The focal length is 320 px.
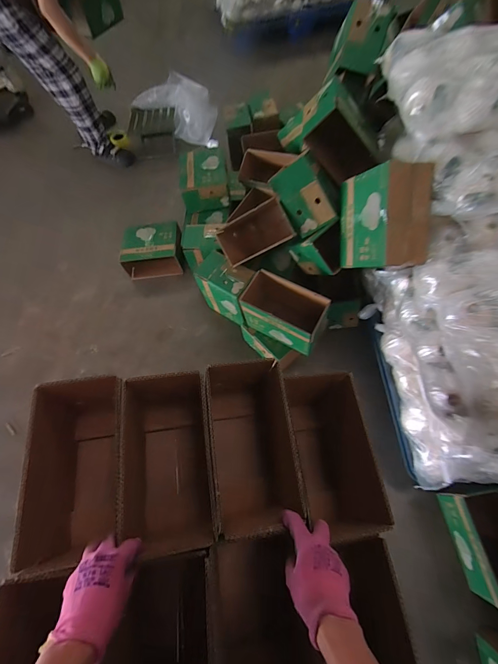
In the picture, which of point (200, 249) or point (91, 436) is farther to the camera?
point (200, 249)

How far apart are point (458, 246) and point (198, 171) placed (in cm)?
113.1

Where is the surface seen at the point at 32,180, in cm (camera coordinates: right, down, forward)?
(-138.1, -96.8, 205.3)

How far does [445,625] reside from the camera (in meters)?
0.971

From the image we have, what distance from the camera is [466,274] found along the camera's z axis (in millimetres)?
843

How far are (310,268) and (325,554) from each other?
3.044 feet

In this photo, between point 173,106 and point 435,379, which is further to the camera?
point 173,106

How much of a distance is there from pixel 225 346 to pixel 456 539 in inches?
41.32

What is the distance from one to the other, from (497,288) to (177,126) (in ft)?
6.134

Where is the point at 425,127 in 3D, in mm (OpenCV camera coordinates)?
(494, -570, 898)

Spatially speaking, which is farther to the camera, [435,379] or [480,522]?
[480,522]

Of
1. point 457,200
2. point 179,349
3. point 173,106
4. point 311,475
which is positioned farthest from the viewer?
point 173,106

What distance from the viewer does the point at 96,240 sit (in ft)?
5.767

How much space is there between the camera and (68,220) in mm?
1812

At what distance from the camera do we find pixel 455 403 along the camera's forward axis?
76.8 centimetres

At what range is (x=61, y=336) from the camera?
1.457 m

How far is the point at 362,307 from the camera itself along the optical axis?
1239 millimetres

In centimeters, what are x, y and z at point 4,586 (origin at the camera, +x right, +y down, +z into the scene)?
(-32.9, 34.4, 43.4)

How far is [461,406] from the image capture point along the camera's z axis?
751 mm

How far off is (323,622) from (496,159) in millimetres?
1055

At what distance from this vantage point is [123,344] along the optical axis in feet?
4.791

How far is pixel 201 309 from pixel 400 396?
2.988ft

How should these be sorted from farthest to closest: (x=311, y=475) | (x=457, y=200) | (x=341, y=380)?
(x=457, y=200)
(x=311, y=475)
(x=341, y=380)
